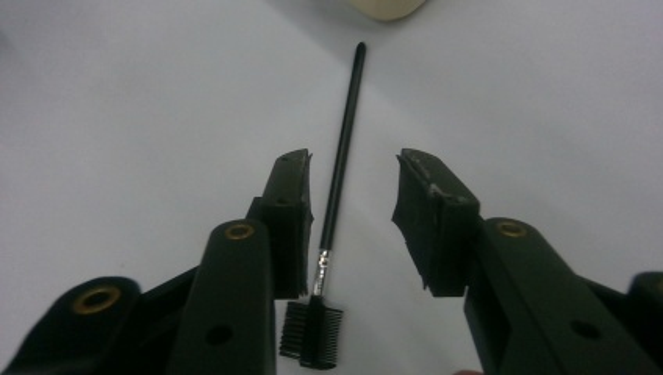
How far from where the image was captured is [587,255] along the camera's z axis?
0.144 meters

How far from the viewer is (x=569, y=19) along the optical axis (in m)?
0.178

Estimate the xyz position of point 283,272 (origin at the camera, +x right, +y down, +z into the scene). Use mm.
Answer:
(-11, 21, 83)

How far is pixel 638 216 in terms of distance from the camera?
146 mm

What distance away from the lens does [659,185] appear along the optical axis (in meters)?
0.148

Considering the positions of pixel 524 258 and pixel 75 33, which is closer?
pixel 524 258

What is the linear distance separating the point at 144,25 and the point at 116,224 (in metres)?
0.130

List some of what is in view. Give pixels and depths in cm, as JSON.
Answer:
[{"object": "handle", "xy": [340, 166], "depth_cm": 17.0}]

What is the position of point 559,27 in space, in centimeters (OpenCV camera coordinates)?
(12.0, -8.4, 17.8)

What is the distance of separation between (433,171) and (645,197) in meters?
0.124

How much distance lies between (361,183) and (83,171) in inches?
6.23

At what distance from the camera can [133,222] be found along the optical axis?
0.585ft

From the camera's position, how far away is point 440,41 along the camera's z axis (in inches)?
7.28

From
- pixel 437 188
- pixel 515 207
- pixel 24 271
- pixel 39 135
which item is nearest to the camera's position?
pixel 437 188

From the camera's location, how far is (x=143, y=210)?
0.179 m

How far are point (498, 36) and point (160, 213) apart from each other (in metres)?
0.202

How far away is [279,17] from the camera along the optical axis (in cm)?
20.4

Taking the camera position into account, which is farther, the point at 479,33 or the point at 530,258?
the point at 479,33
